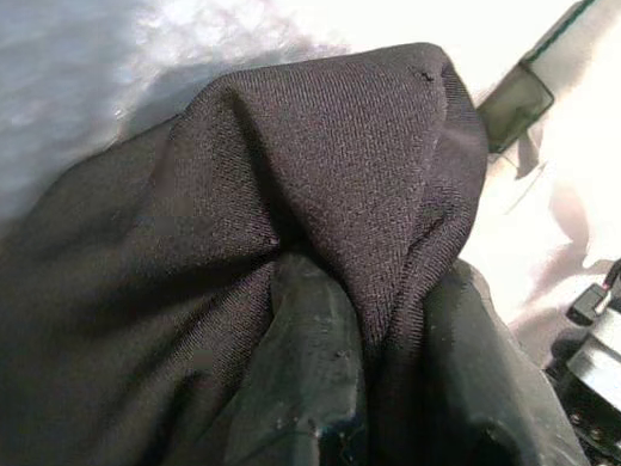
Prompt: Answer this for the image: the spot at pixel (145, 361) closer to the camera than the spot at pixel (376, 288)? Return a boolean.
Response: false

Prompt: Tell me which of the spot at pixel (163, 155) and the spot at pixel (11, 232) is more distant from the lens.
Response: The spot at pixel (11, 232) is further away.

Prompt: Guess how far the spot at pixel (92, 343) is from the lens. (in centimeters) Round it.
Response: 10 cm or so.

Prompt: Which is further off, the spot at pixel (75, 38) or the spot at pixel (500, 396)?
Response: Farther: the spot at pixel (75, 38)

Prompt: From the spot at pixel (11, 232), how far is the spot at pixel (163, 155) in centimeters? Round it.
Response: The distance is about 5 cm.

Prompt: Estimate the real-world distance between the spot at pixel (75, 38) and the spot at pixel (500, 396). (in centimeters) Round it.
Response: Roughly 9 cm.

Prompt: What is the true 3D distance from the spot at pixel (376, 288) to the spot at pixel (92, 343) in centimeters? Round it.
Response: My estimate is 7 cm.

